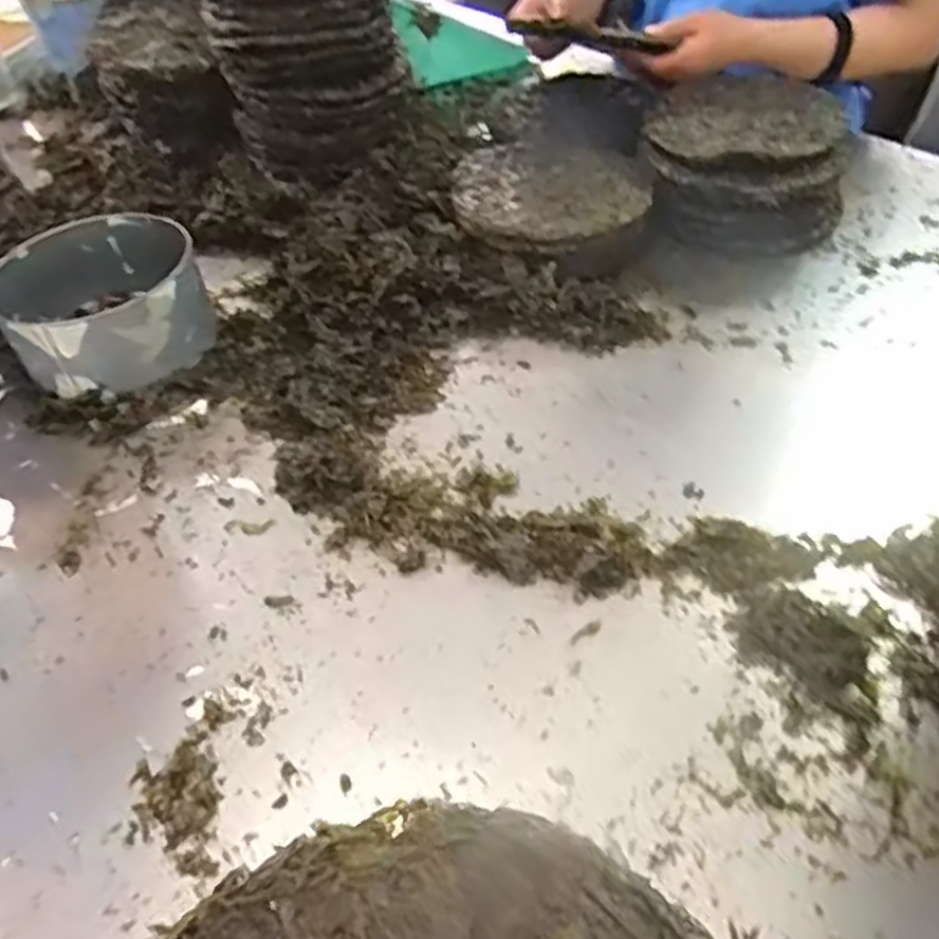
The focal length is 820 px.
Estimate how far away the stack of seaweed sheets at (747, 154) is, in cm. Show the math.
Endpoints: (642, 139), (855, 139)
Physical size ≈ 22.3 cm
Size in pixels = 855 − 642 = 213 px
Distance = focal length × physical size / size in pixels = 820 × 22.3 / 213 = 85.8 cm
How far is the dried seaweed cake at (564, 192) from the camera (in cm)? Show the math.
Endpoints: (450, 192), (650, 207)
Physical size ≈ 20.8 cm
Size in pixels = √((650 − 450)² + (207 − 192)²) = 201 px
Distance = focal length × physical size / size in pixels = 820 × 20.8 / 201 = 84.9 cm
